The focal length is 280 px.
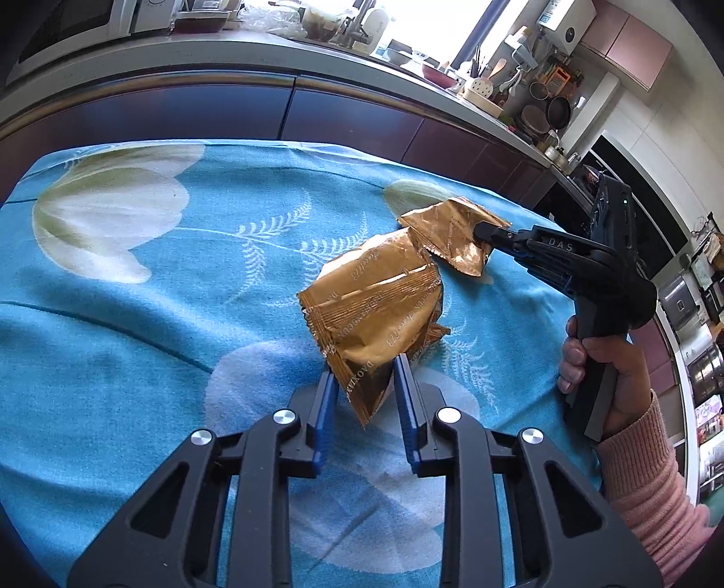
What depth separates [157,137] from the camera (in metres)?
0.297

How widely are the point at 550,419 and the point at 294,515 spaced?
0.199 meters

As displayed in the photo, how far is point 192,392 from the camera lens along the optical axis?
0.098 meters

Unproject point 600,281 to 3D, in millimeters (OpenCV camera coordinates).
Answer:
(165, -9, 143)

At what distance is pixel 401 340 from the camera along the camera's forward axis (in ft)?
0.406

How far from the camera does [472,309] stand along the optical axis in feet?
0.679

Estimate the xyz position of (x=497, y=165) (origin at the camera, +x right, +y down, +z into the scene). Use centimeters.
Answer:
(50.7, -48.7, 89.8)

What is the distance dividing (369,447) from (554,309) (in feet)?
0.907

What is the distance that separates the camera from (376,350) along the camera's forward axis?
0.386 feet

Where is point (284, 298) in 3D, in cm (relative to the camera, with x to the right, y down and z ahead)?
(-4.3, 0.3, 14.6)

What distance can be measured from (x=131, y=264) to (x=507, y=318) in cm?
27.7

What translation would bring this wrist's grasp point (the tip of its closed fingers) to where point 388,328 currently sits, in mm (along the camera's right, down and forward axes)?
(11, -19, -6)

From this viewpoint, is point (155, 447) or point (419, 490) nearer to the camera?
point (155, 447)

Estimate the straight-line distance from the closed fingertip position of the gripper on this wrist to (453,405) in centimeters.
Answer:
6.3

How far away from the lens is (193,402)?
0.095 m

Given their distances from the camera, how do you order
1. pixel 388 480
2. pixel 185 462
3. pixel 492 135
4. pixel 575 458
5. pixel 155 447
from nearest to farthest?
pixel 185 462 → pixel 155 447 → pixel 388 480 → pixel 575 458 → pixel 492 135

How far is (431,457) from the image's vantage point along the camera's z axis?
6.5 centimetres

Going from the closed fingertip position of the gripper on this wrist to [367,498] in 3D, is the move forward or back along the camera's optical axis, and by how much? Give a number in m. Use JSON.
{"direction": "back", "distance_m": 0.031}

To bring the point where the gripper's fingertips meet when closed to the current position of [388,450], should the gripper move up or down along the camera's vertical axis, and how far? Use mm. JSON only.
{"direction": "down", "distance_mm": 41}

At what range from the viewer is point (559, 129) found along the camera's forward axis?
1.274 meters

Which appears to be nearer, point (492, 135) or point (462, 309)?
point (462, 309)

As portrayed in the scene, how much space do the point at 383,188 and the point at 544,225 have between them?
33.1 cm

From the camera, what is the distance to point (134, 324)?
98mm

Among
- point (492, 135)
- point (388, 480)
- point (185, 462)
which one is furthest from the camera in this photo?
point (492, 135)

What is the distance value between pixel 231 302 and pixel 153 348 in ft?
0.156

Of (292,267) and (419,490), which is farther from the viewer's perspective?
(292,267)

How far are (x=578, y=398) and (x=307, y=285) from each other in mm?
224
